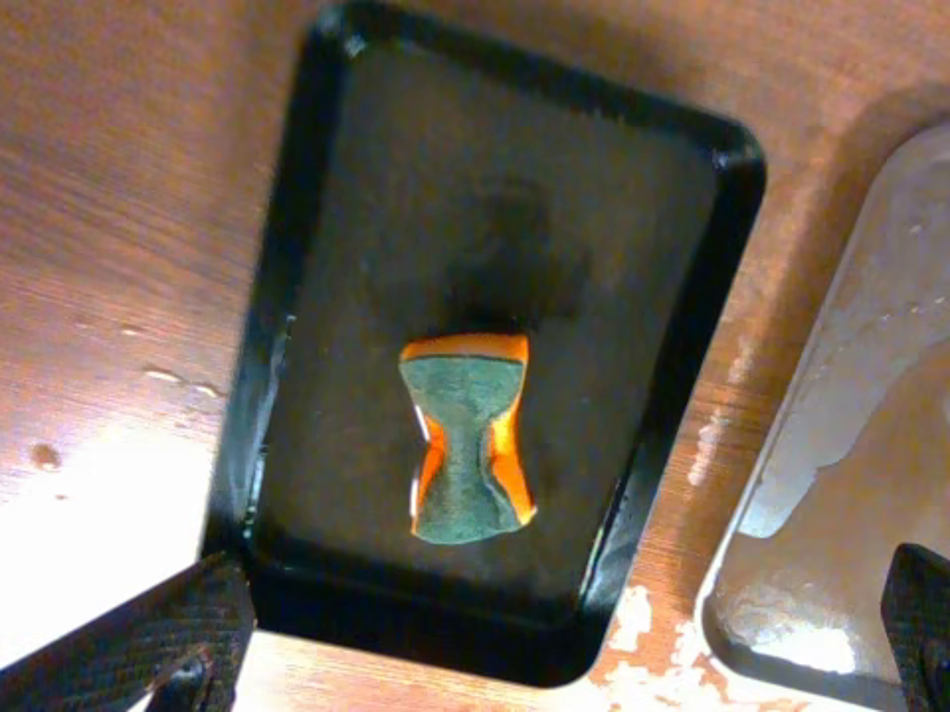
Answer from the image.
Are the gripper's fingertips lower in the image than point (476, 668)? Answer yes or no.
No.
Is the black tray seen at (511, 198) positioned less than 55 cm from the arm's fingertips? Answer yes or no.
yes
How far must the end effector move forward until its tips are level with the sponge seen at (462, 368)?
I'd say 6.8 in.
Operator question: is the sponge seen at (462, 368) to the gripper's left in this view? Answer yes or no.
yes
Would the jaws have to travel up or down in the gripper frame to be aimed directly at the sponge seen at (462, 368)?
Shift down.
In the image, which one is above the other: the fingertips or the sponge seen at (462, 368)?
In the image, the sponge seen at (462, 368) is above the fingertips.
